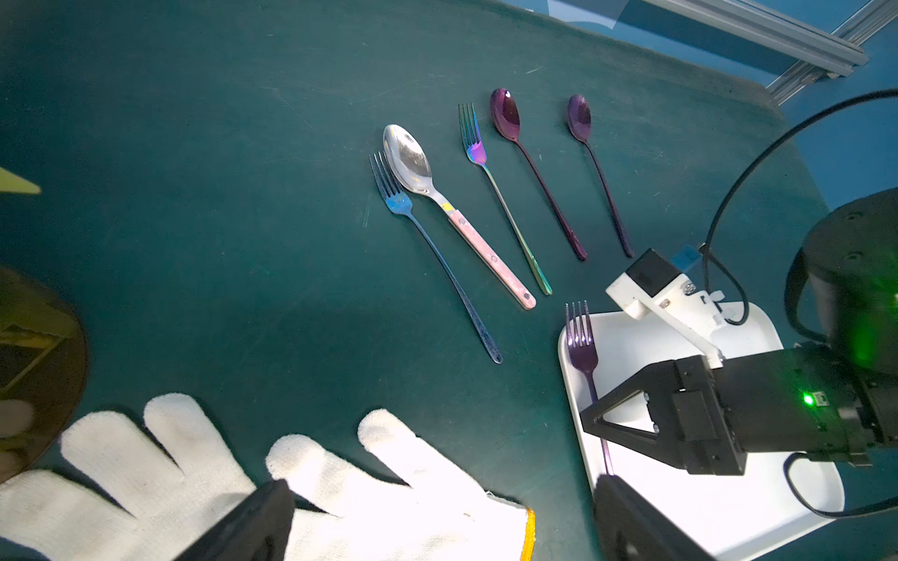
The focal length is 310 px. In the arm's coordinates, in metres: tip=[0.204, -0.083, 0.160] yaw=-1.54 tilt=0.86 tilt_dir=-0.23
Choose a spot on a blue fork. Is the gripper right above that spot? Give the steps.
Blue fork: pixel (427, 242)
Where the gripper would land: (385, 444)
Offset right in the picture: about 0.030 m
Offset up in the picture: about 0.161 m
Picture right, in the arm's axes = (cos(yaw), sin(yaw)) = (cos(-1.54), sin(-1.54)) = (0.031, -1.000)
Picture up, in the arm's axes = (-sin(yaw), cos(yaw)) = (1.000, 0.031)
Move = offset right * picture right + offset up * picture up = 0.030 * (0.031, -1.000) + 0.161 * (1.000, 0.031) = (0.162, -0.025) m
Target = tip + move = (0.204, -0.083) + (0.162, -0.025) = (0.366, -0.108) m
Length of the move = sqrt(0.162^2 + (-0.025)^2) = 0.164 m
Lined up (within 0.02 m)? 0.164 >= 0.02, so no
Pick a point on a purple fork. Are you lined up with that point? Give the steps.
Purple fork: pixel (581, 349)
Where the gripper would land: (385, 444)
Offset right in the picture: about 0.176 m
Offset up in the picture: about 0.073 m
Picture right, in the arm's axes = (cos(yaw), sin(yaw)) = (cos(-1.54), sin(-1.54)) = (0.031, -1.000)
Picture up, in the arm's axes = (-sin(yaw), cos(yaw)) = (1.000, 0.031)
Move = offset right * picture right + offset up * picture up = 0.176 * (0.031, -1.000) + 0.073 * (1.000, 0.031) = (0.078, -0.174) m
Target = tip + move = (0.204, -0.083) + (0.078, -0.174) = (0.282, -0.257) m
Length of the move = sqrt(0.078^2 + (-0.174)^2) = 0.191 m
Lined up (within 0.02 m)? 0.191 >= 0.02, so no
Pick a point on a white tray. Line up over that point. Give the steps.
White tray: pixel (633, 349)
Where the gripper would land: (385, 444)
Offset right in the picture: about 0.243 m
Offset up in the picture: about 0.077 m
Picture right, in the arm's axes = (cos(yaw), sin(yaw)) = (cos(-1.54), sin(-1.54)) = (0.031, -1.000)
Picture up, in the arm's axes = (-sin(yaw), cos(yaw)) = (1.000, 0.031)
Move = offset right * picture right + offset up * picture up = 0.243 * (0.031, -1.000) + 0.077 * (1.000, 0.031) = (0.085, -0.241) m
Target = tip + move = (0.204, -0.083) + (0.085, -0.241) = (0.289, -0.324) m
Length of the move = sqrt(0.085^2 + (-0.241)^2) = 0.256 m
Lined up already (within 0.02 m)? 0.256 >= 0.02, so no
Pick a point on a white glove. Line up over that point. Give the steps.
White glove: pixel (146, 462)
Where the gripper would land: (385, 444)
Offset right in the picture: about -0.143 m
Offset up in the picture: about -0.006 m
Picture right, in the arm's axes = (cos(yaw), sin(yaw)) = (cos(-1.54), sin(-1.54)) = (0.031, -1.000)
Picture up, in the arm's axes = (-sin(yaw), cos(yaw)) = (1.000, 0.031)
Move = offset right * picture right + offset up * picture up = -0.143 * (0.031, -1.000) + (-0.006) * (1.000, 0.031) = (-0.010, 0.143) m
Target = tip + move = (0.204, -0.083) + (-0.010, 0.143) = (0.194, 0.060) m
Length of the move = sqrt((-0.010)^2 + 0.143^2) = 0.143 m
Lined up already (within 0.02 m)? 0.143 >= 0.02, so no
